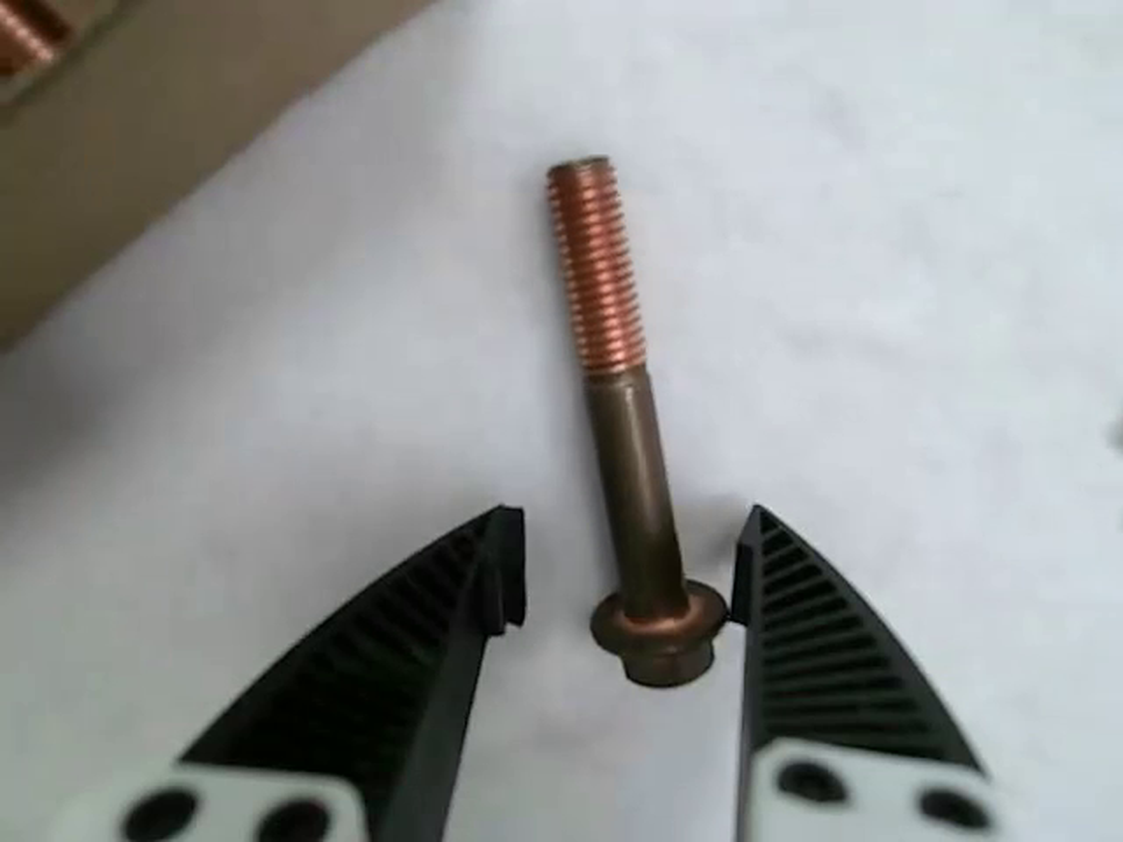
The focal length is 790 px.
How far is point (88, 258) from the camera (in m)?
0.11
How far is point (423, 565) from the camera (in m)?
0.11
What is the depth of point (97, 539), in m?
0.13
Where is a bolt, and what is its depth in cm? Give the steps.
Location: (618, 404)
Edges: (612, 165), (665, 687)
Size in pixels = √((665 - 612)² + (687 - 165)²) = 525 px
Real size ≈ 7.9 cm
Depth = focal length × real size / size in pixels = 790 × 7.9 / 525 = 11.9 cm
